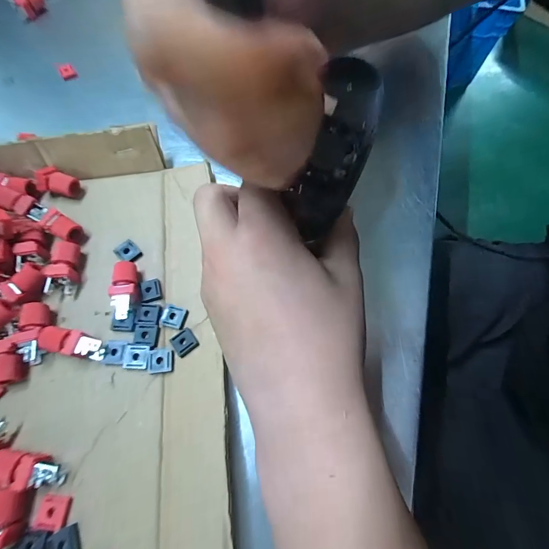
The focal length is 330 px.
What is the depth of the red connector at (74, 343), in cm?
18.6
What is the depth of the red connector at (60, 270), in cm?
20.4
